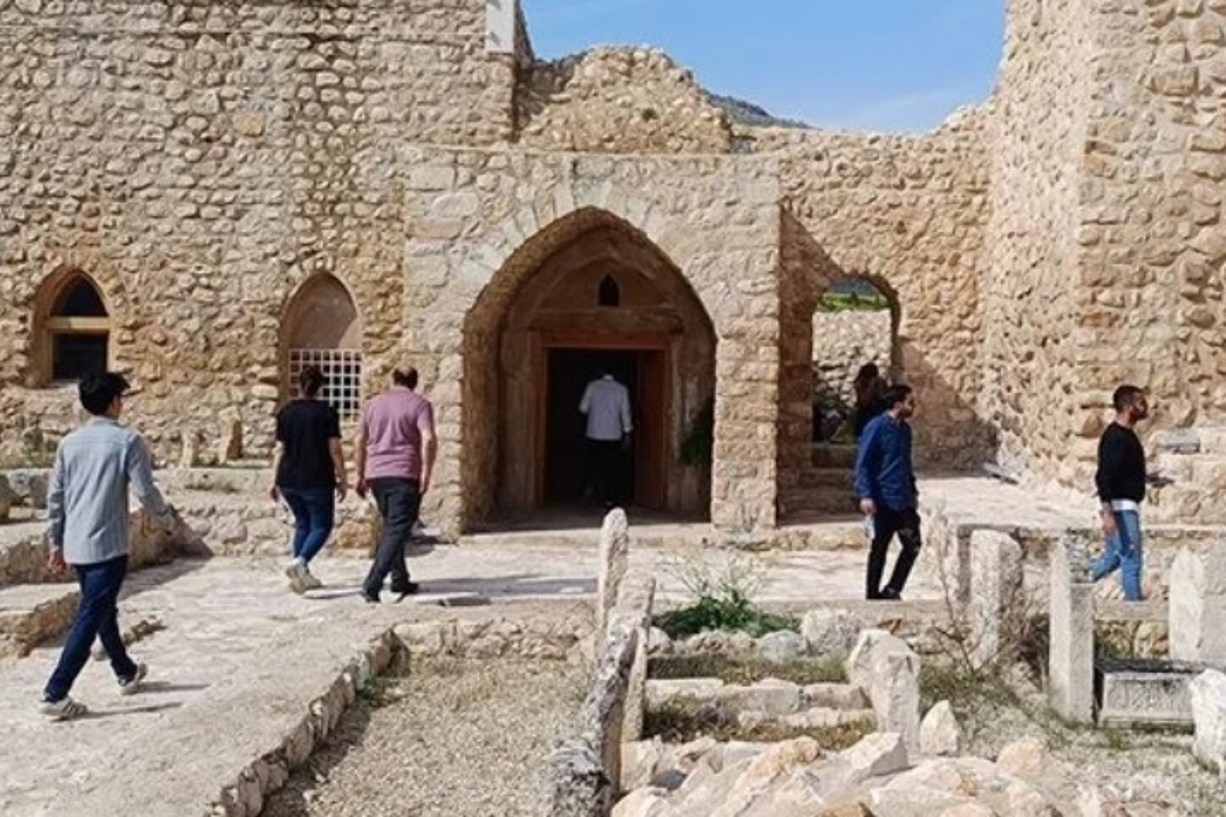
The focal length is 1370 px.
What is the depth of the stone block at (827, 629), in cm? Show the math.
Opposite edges: (798, 626), (863, 626)
Physical span ≈ 36.1 cm
Span in pixels = 863 - 798 = 65 px
Distance = focal length * physical span / span in pixels = 1370 * 36.1 / 65 = 760.9 cm
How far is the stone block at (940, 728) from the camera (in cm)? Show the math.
Opposite edges: (942, 700), (942, 756)
Physical span ≈ 24.2 cm
Span in pixels = 756 - 700 = 56 px
Distance = focal length * physical span / span in pixels = 1370 * 24.2 / 56 = 592.0 cm
